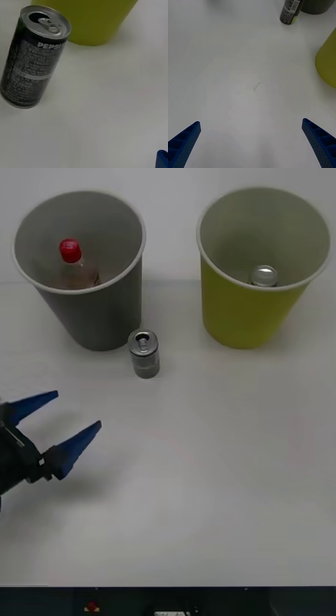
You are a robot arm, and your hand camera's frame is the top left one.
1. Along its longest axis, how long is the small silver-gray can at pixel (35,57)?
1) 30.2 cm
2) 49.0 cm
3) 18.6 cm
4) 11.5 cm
4)
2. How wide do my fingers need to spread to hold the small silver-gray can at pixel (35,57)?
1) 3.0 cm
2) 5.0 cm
2)
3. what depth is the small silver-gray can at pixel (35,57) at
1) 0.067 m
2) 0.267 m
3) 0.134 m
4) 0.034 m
2)
